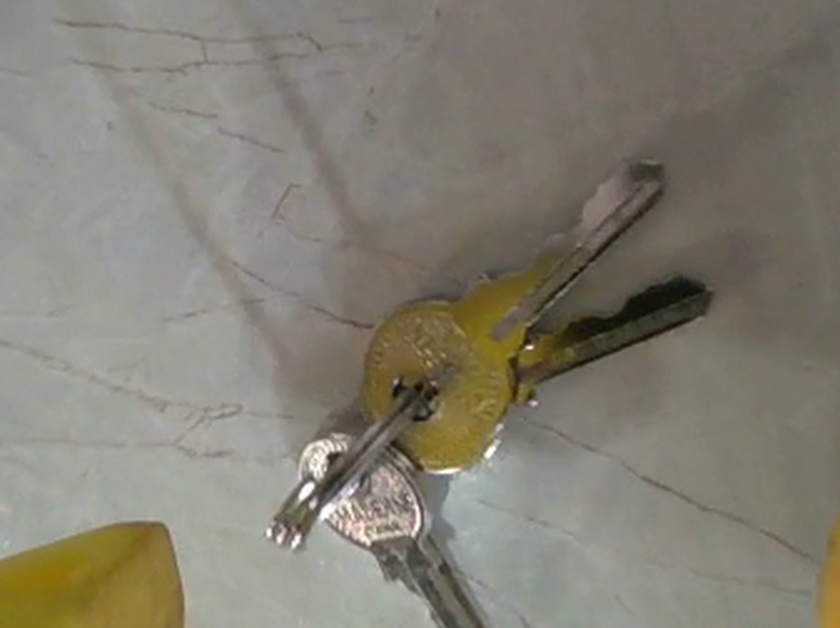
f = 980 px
Operator here: in the gripper camera, should I jog up or down to aim at the key located at (444, 372)?
Up.
